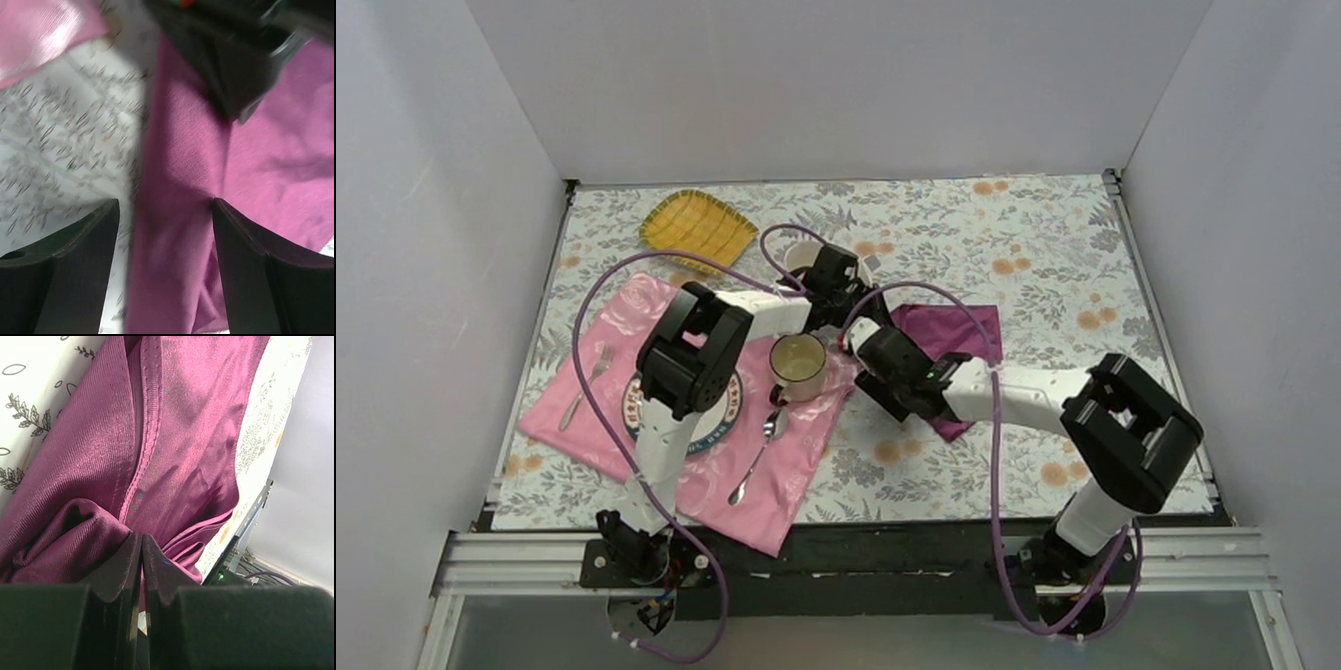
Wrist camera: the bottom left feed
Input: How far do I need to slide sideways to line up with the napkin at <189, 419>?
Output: Roughly 3.0 cm to the right for the napkin at <189, 419>.
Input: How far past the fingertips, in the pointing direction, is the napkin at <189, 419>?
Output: 6.7 cm forward.
